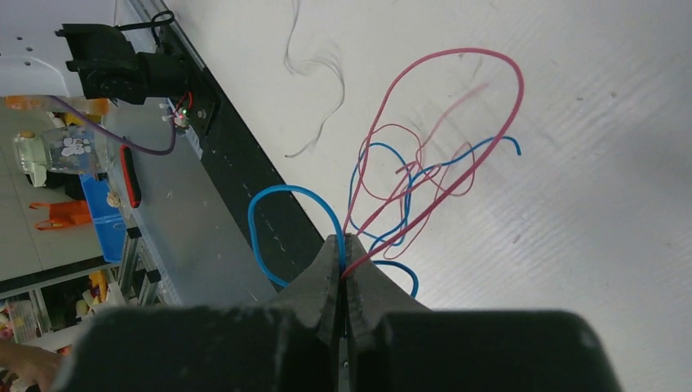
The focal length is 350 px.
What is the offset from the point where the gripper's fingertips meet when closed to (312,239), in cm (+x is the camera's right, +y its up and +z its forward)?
(-3.9, -3.0, 26.4)

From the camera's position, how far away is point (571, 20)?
21.4 centimetres

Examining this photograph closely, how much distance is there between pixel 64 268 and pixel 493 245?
2898 millimetres

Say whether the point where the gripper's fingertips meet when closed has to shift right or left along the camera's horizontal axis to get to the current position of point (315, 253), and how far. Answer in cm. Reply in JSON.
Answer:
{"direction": "left", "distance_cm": 3.5}

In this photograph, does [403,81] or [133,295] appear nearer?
[403,81]

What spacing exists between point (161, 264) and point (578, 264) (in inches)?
30.91

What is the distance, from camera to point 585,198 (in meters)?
0.226

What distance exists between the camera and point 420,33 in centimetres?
28.0

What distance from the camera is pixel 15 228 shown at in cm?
225.2

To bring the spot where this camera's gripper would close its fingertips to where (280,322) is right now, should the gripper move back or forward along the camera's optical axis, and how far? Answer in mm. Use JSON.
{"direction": "back", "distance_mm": 116}

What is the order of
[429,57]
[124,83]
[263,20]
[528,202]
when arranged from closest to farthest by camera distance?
[528,202] < [429,57] < [263,20] < [124,83]

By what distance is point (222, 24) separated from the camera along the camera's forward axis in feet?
1.502

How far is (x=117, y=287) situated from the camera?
970 mm

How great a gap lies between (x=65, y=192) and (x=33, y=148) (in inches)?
85.38

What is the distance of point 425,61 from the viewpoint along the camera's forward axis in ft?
0.925

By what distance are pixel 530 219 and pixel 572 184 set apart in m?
0.036

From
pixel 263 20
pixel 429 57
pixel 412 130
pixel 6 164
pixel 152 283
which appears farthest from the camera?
pixel 6 164

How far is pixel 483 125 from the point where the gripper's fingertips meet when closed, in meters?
0.168

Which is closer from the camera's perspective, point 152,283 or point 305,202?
point 305,202

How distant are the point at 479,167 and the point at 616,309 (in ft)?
0.418

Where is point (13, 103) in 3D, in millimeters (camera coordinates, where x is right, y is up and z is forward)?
(-407, 117, 428)

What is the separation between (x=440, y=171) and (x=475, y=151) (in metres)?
0.033

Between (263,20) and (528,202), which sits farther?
(263,20)

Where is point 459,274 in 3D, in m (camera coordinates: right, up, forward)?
(0.094, -0.064, 0.295)

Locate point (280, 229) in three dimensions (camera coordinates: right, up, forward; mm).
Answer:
(-85, -39, 452)

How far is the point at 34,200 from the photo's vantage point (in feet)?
7.701

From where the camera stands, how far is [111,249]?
1254 millimetres
